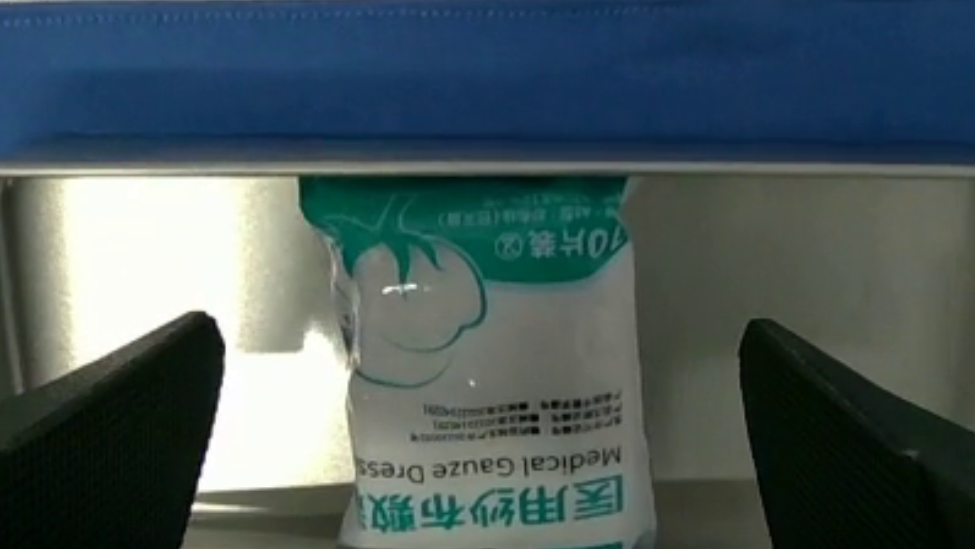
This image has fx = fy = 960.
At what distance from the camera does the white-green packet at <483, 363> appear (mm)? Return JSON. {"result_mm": 156}
